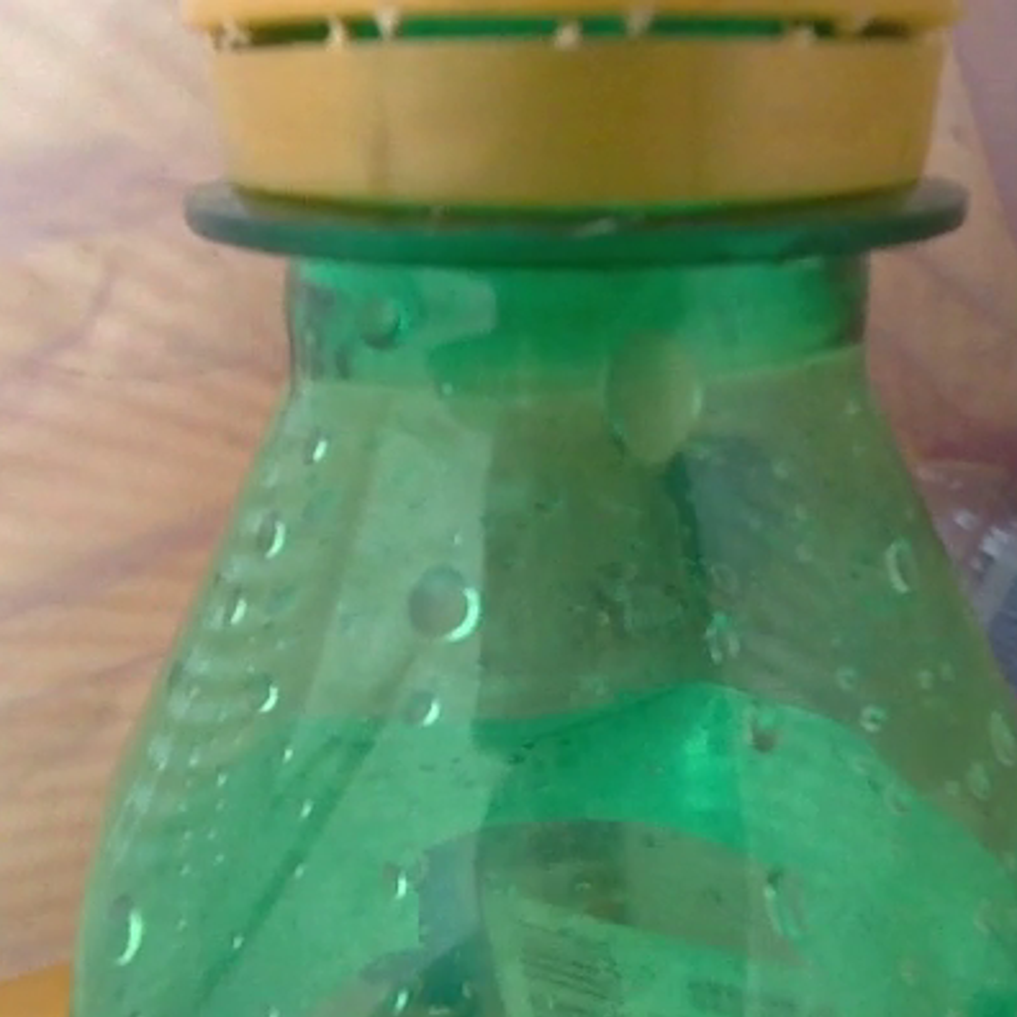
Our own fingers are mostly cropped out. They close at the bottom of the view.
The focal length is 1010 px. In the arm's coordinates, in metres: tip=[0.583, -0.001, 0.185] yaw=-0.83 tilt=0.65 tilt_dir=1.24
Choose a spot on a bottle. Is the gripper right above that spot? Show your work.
Bottle: at (586, 861)
Going straight down, the gripper lands at: (584, 974)
Error right in the image ≈ 0.013 m
Error up in the image ≈ 0.015 m
Image right, in the arm's axes = (cos(yaw), sin(yaw)) = (cos(-0.83), sin(-0.83)) = (0.675, -0.738)
Image up, in the arm's axes = (-sin(yaw), cos(yaw)) = (0.738, 0.675)
Move = error right × image right + error up × image up = 0.013 × (0.675, -0.738) + 0.015 × (0.738, 0.675) = (0.020, 0.001) m
New position = tip + move = (0.583, -0.001) + (0.020, 0.001) = (0.603, 0.000) m
Length of the move = √(0.020² + 0.001²) = 0.02002 m
Lined up (within 0.02 m)? 0.02002 ≥ 0.02, so no
